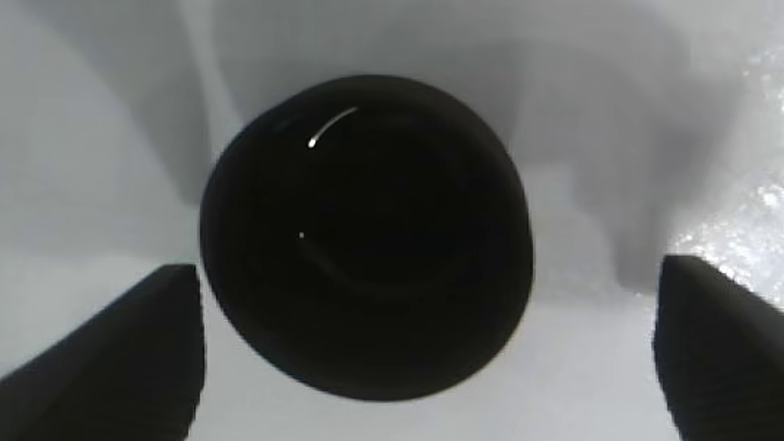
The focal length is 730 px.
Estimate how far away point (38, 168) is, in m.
0.157
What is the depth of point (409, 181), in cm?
13.9
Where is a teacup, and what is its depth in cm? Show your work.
Location: (368, 254)
Opposite edges: (225, 314), (515, 169)
Size in pixels = sqrt((515 - 225)^2 + (314 - 169)^2) = 324 px
Physical size: about 6.2 cm
Depth = focal length * physical size / size in pixels = 730 * 6.2 / 324 = 14.0 cm
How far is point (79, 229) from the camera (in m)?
0.159
